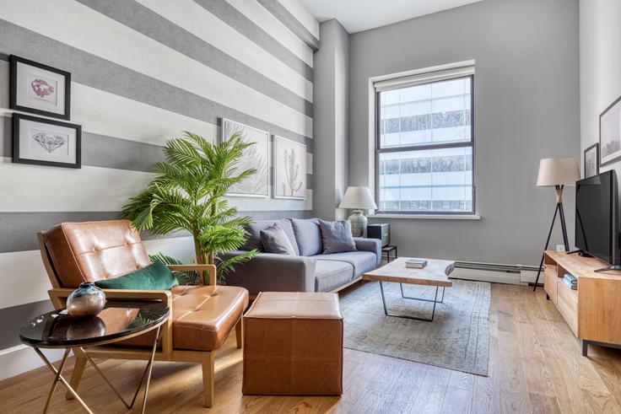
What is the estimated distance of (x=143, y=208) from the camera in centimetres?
249

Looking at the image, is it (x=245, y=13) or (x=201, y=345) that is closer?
(x=201, y=345)

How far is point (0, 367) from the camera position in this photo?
6.20 feet

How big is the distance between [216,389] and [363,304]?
1.85 metres

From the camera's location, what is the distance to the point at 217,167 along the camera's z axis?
268 cm

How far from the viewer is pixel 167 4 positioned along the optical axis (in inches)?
112

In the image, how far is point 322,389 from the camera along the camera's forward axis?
5.82 feet

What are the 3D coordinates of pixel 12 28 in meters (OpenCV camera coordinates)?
(-1.61, -0.96, 1.92)

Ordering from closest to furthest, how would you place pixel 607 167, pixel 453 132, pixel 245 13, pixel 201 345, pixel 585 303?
1. pixel 201 345
2. pixel 585 303
3. pixel 607 167
4. pixel 245 13
5. pixel 453 132

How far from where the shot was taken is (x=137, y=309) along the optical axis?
1483 mm

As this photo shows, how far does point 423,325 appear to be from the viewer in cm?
281

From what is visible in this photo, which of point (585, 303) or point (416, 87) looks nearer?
point (585, 303)

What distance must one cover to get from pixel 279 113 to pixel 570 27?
3.52 m

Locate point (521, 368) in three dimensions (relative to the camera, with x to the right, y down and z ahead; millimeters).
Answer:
(1229, 937, 2074)

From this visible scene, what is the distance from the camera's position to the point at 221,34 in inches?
134

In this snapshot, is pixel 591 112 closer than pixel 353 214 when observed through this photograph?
Yes

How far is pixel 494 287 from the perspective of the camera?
13.6 ft

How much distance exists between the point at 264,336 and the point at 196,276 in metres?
1.19

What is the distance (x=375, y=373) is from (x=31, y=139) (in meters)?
2.35

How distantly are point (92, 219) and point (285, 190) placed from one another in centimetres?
239

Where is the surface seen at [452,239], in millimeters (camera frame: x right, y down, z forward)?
(1897, 428, 4762)

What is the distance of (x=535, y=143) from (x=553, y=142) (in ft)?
0.58

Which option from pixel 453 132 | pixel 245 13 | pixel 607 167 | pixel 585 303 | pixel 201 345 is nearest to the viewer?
pixel 201 345
